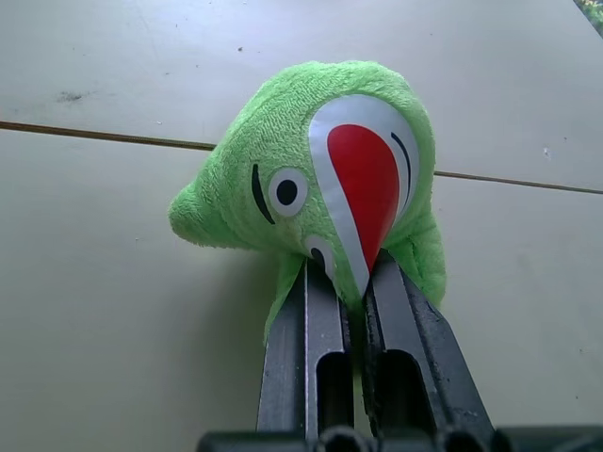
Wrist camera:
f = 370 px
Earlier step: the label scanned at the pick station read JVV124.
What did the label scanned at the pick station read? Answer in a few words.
JVV124

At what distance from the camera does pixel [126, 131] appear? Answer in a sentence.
Pixel [126, 131] sits about 13.6 centimetres away.

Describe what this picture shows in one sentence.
A dark gripper holds a green plush toy with cartoon eyes and a red and white patch above a pale surface with a seam running across it.

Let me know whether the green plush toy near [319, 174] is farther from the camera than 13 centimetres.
no

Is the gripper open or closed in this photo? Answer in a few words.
Closed on the toy

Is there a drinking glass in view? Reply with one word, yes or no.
No

